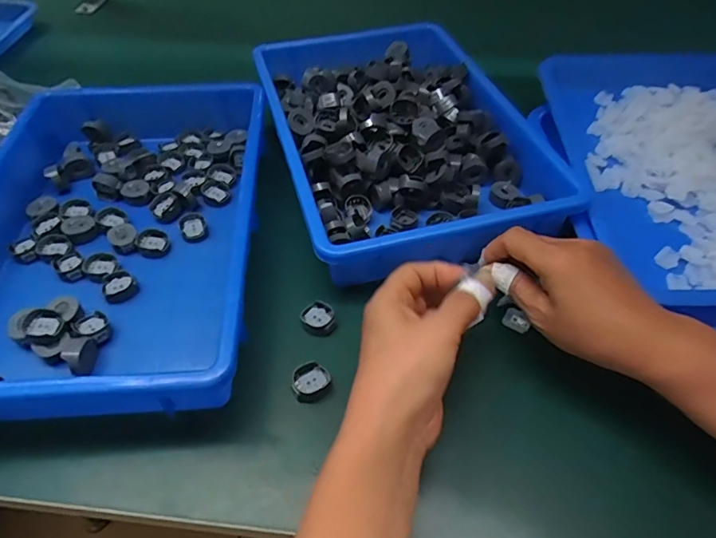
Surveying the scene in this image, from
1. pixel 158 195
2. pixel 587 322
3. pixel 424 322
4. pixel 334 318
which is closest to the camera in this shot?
pixel 424 322

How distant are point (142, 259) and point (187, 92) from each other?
8.39 inches

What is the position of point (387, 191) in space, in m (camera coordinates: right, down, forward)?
(0.029, -0.076, 0.491)

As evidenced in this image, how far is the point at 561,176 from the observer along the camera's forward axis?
46.4cm

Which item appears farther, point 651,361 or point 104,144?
point 104,144

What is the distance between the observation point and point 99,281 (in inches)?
17.03

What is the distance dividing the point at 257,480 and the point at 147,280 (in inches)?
8.20

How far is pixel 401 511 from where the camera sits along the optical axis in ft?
0.864

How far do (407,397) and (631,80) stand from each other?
0.536 metres

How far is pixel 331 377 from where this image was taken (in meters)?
0.379

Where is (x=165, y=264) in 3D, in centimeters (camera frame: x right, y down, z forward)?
(-17.5, -0.4, 45.4)

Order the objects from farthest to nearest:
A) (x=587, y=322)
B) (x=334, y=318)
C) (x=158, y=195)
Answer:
1. (x=158, y=195)
2. (x=334, y=318)
3. (x=587, y=322)

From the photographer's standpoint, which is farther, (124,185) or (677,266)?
(124,185)

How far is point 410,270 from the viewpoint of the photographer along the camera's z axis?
13.20 inches

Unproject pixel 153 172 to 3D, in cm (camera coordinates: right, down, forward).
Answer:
(-21.6, -10.2, 52.8)

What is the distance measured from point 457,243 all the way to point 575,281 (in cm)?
11.8

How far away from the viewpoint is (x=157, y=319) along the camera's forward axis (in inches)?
16.65

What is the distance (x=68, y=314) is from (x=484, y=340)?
13.14 inches

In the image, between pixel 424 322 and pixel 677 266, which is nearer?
pixel 424 322

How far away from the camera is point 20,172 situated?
0.498 m

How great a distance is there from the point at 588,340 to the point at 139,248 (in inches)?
14.98

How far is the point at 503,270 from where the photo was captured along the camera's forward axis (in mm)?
377

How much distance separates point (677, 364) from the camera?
30.6 centimetres
